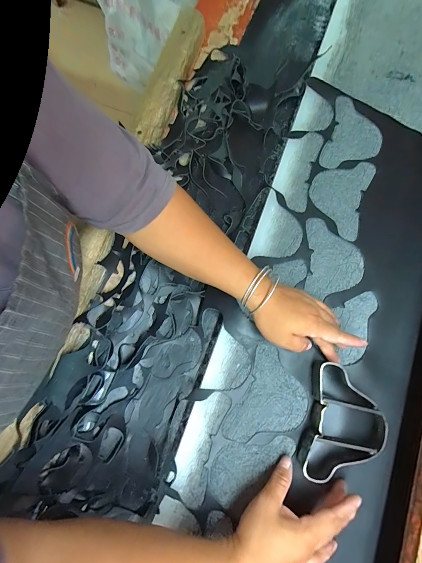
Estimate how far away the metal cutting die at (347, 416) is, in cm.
36.4
